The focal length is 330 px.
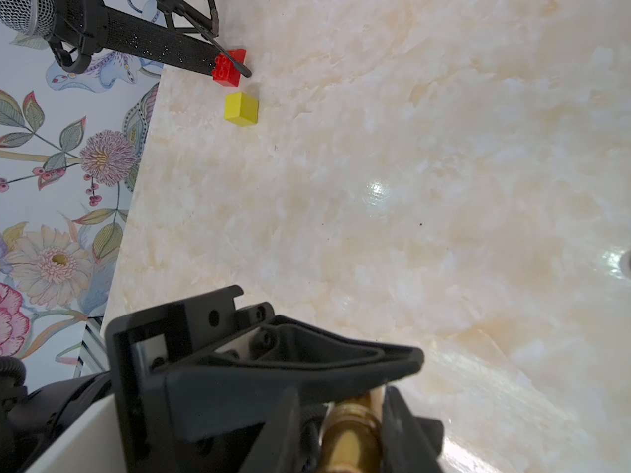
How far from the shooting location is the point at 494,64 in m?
0.259

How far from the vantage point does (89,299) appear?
0.655 m

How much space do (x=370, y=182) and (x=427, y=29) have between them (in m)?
0.142

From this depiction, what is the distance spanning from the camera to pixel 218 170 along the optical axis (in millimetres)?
464

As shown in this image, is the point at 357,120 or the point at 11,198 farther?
the point at 11,198

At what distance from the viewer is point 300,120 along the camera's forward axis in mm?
381

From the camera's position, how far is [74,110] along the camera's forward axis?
55.2 centimetres

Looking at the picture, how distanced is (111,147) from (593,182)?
26.95 inches

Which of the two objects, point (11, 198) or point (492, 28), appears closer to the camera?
point (492, 28)

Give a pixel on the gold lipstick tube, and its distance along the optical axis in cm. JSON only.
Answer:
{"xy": [348, 451], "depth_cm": 8.4}

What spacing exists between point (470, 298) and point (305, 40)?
0.320 m

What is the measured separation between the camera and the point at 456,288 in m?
0.268

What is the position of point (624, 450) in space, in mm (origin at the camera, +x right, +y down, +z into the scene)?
(195, 126, 201)

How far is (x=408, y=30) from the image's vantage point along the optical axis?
1.010ft

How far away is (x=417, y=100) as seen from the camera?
298 mm

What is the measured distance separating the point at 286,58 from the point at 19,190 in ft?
1.486

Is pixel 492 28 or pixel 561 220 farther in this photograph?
pixel 492 28

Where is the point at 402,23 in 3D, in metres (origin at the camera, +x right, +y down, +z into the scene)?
(0.085, -0.195, 0.312)
